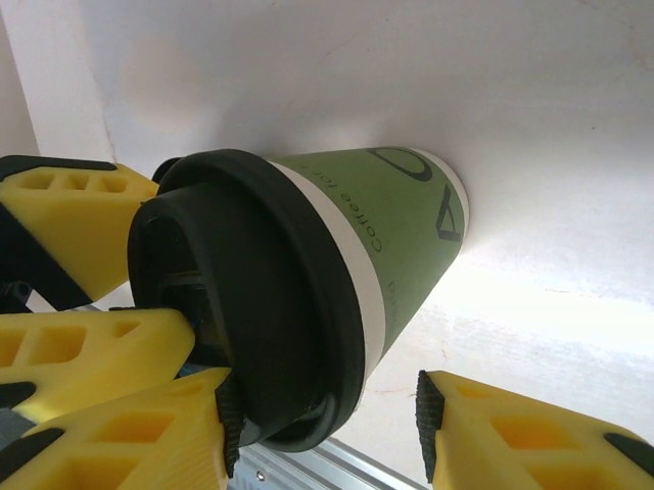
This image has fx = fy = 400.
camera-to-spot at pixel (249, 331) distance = 8.4 cm
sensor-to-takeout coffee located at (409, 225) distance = 12.3 cm
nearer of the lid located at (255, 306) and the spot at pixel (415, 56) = The lid located at (255, 306)
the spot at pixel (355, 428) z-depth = 26.9 cm
